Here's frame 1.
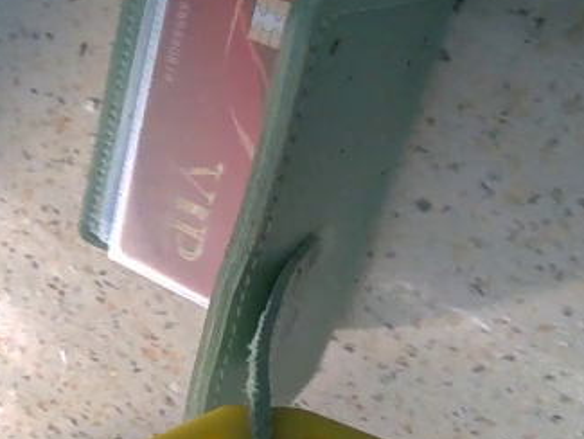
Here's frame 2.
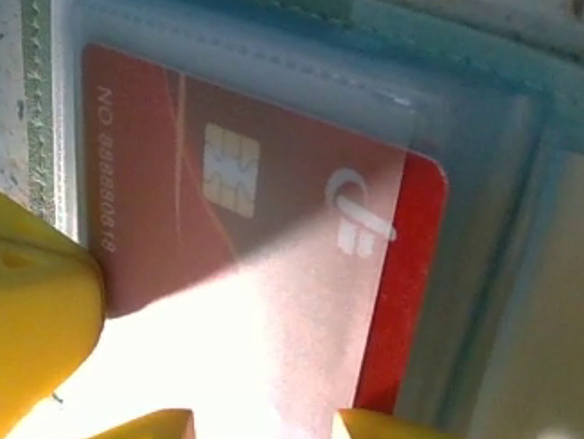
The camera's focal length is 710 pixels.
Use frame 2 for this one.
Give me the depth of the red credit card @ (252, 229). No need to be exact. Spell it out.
nine centimetres

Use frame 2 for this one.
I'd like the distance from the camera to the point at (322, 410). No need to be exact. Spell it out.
ten centimetres

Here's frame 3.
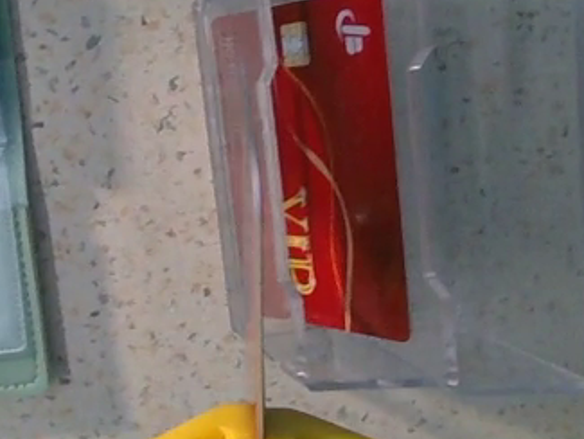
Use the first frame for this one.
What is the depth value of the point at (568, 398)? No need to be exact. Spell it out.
eighteen centimetres

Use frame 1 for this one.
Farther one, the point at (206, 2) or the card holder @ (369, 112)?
the point at (206, 2)

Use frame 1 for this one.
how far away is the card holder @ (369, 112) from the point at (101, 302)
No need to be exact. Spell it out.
thirteen centimetres

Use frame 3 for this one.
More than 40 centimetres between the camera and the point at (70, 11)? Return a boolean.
false

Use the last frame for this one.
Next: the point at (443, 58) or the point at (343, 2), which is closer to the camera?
the point at (343, 2)

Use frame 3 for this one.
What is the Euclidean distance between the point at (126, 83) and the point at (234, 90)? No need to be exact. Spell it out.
three centimetres

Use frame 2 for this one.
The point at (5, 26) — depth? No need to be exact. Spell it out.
thirteen centimetres

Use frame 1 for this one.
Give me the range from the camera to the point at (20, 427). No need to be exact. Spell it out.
twenty-six centimetres

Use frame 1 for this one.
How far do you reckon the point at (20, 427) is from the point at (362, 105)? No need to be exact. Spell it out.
twenty centimetres

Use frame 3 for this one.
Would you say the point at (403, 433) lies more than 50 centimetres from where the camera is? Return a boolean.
false

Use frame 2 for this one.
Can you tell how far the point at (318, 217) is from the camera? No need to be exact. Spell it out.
eight centimetres

